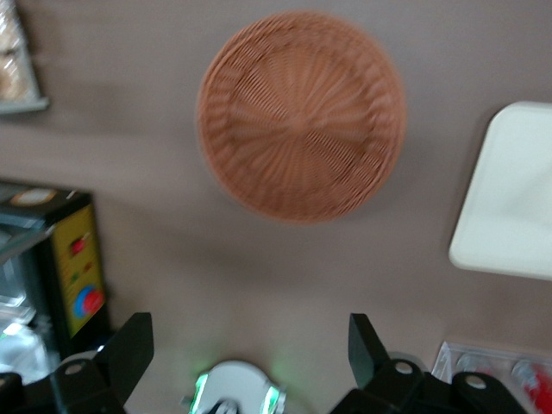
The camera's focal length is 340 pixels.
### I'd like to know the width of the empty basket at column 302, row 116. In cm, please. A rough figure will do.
29

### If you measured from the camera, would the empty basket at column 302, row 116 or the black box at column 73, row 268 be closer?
empty basket

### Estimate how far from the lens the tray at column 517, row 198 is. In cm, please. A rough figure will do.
52

